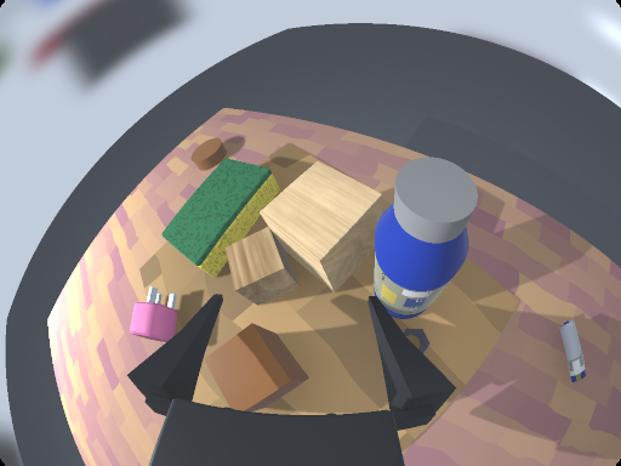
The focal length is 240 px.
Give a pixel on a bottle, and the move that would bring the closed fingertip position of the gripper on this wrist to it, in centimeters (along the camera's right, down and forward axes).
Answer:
(422,234), offset (4.8, -4.2, -7.3)

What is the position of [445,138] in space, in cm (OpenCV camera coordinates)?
(75.0, -52.1, 110.7)

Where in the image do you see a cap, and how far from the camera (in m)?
(209, 154), 0.293 m

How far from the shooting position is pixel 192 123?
2016 mm

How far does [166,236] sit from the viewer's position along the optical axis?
20.7cm

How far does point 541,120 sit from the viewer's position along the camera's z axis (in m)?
1.034

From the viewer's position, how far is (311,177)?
0.162 m

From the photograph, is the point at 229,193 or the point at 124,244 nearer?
the point at 229,193

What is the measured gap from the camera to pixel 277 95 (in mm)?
1827

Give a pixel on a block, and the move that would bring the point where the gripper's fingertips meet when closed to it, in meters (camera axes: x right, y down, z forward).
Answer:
[255,369], offset (-0.021, 0.034, -0.031)

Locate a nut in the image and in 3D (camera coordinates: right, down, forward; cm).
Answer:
(421, 335), at (7.1, 6.6, 13.3)

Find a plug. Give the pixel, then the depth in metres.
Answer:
(154, 317), 0.162 metres

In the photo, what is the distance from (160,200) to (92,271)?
0.571 ft

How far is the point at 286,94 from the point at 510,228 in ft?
6.725

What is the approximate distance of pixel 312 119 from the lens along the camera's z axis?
1.459 meters

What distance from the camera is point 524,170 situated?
0.878 meters

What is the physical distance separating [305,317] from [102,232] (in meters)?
0.402

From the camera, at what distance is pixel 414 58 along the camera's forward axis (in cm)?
181.0

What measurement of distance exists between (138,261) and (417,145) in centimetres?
128.2

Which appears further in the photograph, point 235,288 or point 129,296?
point 129,296

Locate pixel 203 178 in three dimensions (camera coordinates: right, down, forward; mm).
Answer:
(-146, -73, 296)

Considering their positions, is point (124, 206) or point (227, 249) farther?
point (124, 206)

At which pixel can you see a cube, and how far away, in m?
(261,267), 0.156 m
